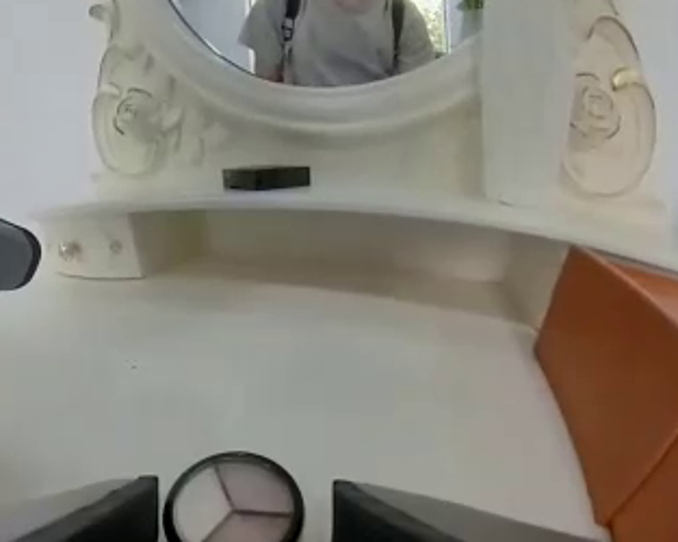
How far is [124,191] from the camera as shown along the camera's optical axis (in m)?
0.39

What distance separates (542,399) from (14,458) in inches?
12.42

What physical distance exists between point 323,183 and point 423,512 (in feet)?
1.00

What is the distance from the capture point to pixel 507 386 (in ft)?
0.66

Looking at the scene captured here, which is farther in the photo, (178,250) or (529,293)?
(178,250)

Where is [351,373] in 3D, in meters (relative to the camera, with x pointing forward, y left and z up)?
(0.203, -0.010, -0.064)

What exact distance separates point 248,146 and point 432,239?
0.22 m

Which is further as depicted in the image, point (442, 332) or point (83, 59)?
point (83, 59)

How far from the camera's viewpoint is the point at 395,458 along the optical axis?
0.14m

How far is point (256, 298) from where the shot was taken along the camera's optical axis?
28.8 centimetres

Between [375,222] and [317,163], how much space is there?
8.7cm

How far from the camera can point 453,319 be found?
0.28 metres

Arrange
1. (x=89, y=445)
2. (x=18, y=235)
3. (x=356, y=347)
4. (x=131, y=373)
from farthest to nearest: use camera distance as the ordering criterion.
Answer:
1. (x=356, y=347)
2. (x=131, y=373)
3. (x=89, y=445)
4. (x=18, y=235)

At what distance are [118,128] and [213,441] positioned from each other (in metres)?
0.41

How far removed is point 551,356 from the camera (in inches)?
8.35

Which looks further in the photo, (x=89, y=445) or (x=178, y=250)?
(x=178, y=250)

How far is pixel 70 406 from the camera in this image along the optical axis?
0.473 ft

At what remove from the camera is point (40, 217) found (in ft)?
0.91

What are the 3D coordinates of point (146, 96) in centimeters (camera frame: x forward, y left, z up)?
(34.1, 22.2, 22.6)

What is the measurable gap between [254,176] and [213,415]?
0.20m

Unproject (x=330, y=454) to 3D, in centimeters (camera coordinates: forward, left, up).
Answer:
(14.3, 0.1, -8.7)

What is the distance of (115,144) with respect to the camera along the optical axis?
36.5cm

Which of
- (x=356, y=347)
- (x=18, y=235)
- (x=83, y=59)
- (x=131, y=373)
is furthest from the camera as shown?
(x=83, y=59)
